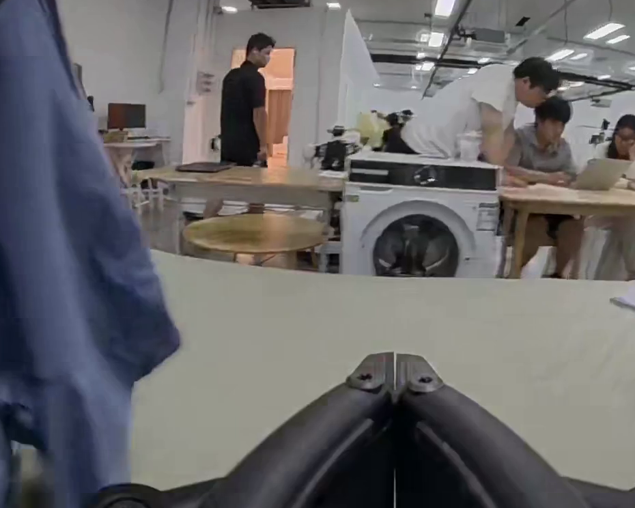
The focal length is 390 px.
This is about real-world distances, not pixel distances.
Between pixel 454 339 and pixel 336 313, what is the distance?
0.799 feet

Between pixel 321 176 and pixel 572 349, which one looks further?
pixel 321 176

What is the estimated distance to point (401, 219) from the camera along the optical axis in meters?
1.438

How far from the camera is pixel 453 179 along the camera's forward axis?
1.342 m

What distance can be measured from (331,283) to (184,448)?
0.611 metres

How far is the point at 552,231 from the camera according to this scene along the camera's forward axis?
1.915 m

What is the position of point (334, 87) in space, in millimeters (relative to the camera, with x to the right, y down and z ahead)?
(215, -2703, 5958)

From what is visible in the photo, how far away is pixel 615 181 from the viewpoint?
1554mm

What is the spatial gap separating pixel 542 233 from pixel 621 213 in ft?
2.071

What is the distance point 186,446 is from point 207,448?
2.5 centimetres

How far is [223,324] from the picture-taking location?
2.392 feet

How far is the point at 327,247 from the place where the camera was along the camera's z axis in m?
1.806

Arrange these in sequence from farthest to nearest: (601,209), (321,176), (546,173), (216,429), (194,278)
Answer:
(546,173)
(321,176)
(601,209)
(194,278)
(216,429)

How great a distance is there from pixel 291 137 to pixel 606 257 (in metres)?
5.320

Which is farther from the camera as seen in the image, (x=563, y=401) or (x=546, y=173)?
(x=546, y=173)

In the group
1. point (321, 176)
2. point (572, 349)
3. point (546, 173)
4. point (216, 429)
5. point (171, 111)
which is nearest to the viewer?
point (216, 429)

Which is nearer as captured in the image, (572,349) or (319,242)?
(572,349)

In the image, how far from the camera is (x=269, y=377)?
574 mm

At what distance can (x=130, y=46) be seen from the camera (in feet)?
16.719

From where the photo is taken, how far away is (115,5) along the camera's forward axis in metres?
4.544

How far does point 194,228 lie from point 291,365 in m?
1.518

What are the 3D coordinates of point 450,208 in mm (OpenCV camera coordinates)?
(490, -162, 1371)

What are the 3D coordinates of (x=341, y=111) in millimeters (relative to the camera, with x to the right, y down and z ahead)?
(354, -2376, 6208)
